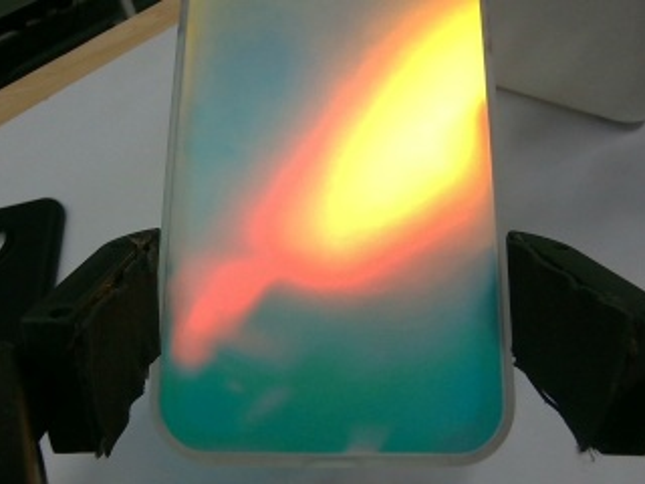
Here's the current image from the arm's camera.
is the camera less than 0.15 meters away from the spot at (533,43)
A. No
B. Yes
A.
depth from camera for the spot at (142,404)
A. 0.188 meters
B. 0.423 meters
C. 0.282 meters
A.
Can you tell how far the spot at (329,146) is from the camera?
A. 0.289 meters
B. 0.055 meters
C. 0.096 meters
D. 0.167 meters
C.
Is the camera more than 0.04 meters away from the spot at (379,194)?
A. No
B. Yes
B.
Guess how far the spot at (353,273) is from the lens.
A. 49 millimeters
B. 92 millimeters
B.
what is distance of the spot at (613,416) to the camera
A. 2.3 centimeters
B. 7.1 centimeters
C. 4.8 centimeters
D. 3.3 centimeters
B.
